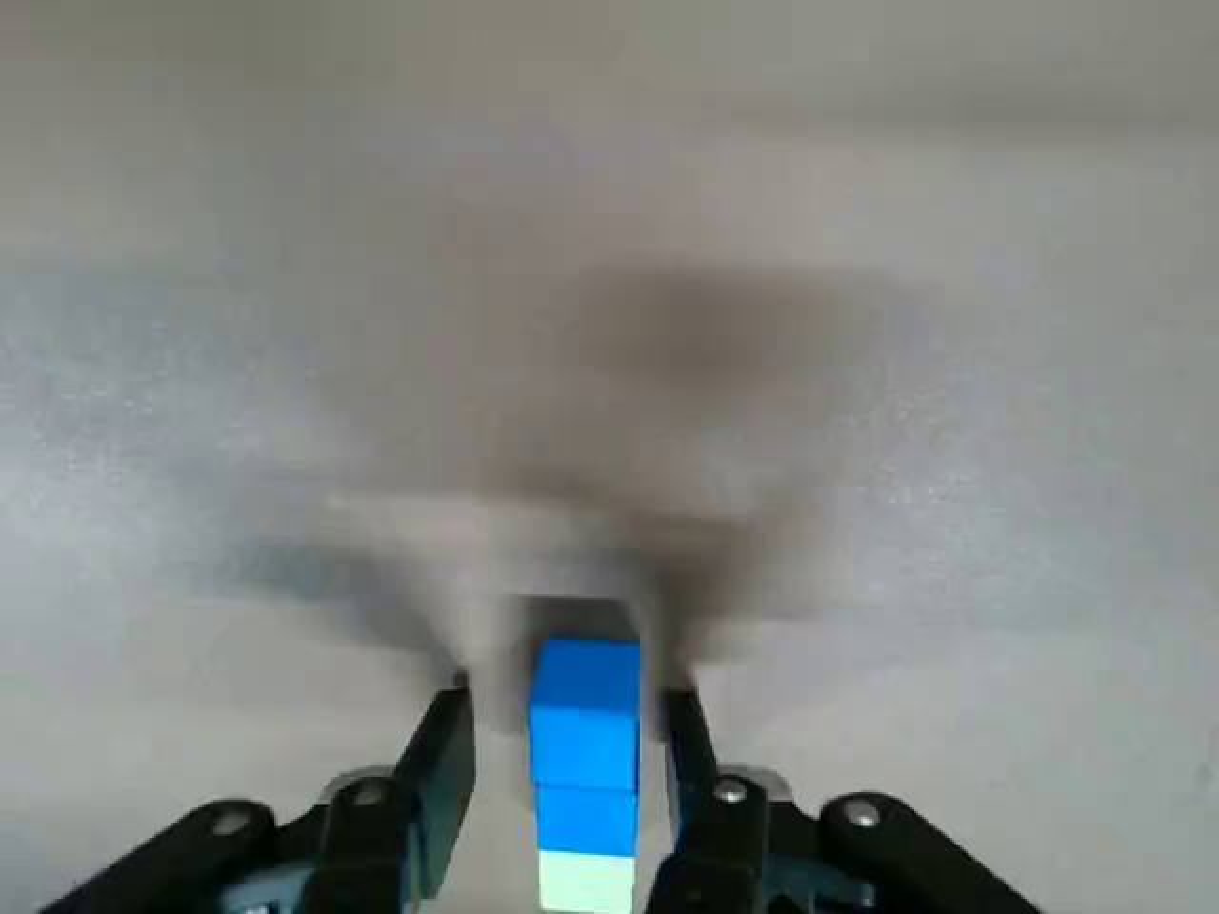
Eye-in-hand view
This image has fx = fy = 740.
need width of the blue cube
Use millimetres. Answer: about 19 mm
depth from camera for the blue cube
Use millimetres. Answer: about 128 mm
